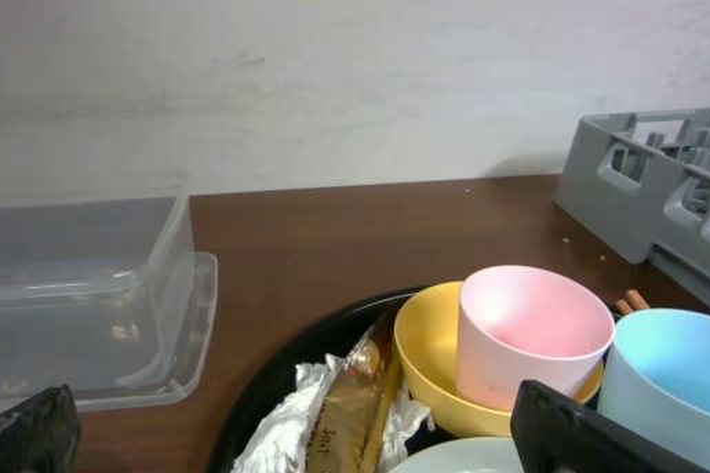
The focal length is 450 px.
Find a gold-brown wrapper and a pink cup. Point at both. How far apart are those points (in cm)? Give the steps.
Gold-brown wrapper: pixel (345, 446), depth: about 24.1 cm
Pink cup: pixel (535, 324), depth: about 27.8 cm
Offset in the image plane: about 13.6 cm
Depth offset = 27.8 - 24.1 = 3.7 cm
Total distance = sqrt(offset in the image plane^2 + depth offset^2) = sqrt(13.6^2 + 3.7^2) = 14.1 cm
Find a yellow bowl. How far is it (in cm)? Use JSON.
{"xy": [468, 419], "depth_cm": 24.6}
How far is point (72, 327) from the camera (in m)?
0.274
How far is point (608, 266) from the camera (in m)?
0.430
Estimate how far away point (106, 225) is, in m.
0.437
